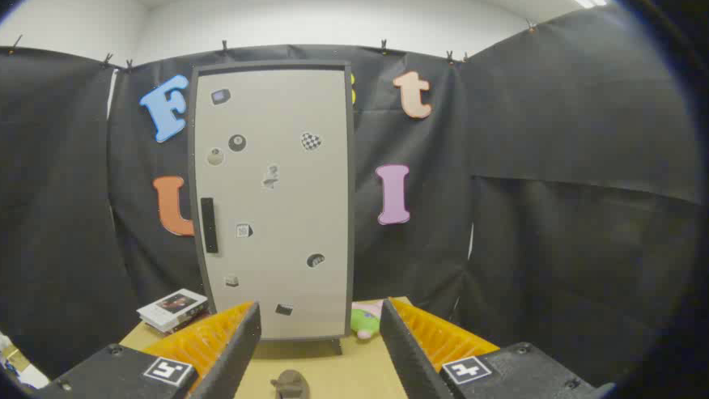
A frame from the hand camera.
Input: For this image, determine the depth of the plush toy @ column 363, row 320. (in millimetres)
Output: Roughly 852 millimetres
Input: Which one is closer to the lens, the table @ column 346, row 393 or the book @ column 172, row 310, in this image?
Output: The table
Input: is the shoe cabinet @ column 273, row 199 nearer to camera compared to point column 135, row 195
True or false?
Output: True
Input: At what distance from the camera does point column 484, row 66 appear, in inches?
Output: Roughly 42.7 inches
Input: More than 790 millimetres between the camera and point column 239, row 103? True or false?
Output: False
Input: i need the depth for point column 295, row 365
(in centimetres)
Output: Roughly 66.6 centimetres
